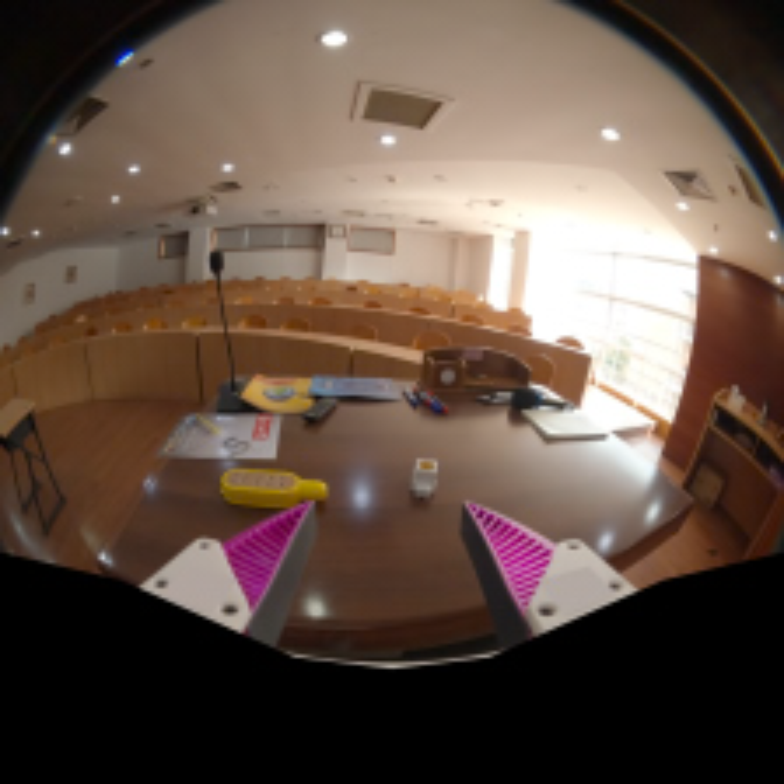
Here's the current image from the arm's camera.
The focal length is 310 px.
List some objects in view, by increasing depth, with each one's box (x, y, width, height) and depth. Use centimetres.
- yellow bottle: [220, 469, 109, 39], 43.1 cm
- small white box: [410, 458, 28, 39], 53.4 cm
- black gooseneck microphone: [210, 252, 42, 161], 75.8 cm
- black remote control: [301, 399, 35, 25], 79.7 cm
- white notebook: [522, 410, 87, 31], 82.7 cm
- blue booklet: [308, 374, 91, 25], 98.9 cm
- wooden desk organizer: [420, 346, 112, 46], 101.6 cm

